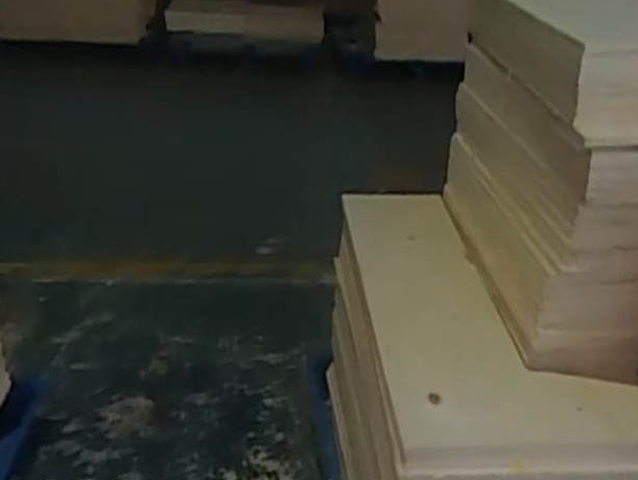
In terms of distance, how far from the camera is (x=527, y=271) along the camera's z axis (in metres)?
1.280

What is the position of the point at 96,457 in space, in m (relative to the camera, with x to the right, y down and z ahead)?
(-0.545, 0.533, 2.042)

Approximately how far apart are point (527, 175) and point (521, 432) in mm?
440

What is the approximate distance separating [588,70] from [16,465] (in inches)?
60.78

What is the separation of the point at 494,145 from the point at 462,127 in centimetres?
13.0

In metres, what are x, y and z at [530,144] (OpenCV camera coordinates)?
(0.355, -0.159, 1.352)

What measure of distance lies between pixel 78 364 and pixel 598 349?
158.7cm

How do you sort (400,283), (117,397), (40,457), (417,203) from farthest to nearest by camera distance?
1. (117,397)
2. (40,457)
3. (417,203)
4. (400,283)

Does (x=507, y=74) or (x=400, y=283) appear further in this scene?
(x=400, y=283)

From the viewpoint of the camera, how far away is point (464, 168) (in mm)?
1581

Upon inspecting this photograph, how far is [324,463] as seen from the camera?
2.002 meters

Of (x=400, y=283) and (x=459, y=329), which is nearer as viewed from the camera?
(x=459, y=329)

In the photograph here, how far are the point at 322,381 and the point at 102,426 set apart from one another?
0.578 meters

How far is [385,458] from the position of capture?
1140mm

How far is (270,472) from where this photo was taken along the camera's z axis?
2.007 meters

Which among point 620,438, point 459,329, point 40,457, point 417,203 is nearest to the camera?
point 620,438

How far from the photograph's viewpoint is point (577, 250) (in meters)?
1.161

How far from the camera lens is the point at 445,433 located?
44.06 inches

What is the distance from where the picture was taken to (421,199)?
1699 millimetres

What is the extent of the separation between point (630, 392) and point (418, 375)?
1.022 ft

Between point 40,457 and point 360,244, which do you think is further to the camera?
point 40,457

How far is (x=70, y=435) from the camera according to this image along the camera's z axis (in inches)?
82.67

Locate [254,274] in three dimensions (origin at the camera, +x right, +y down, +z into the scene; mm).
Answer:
(-216, 115, 2747)
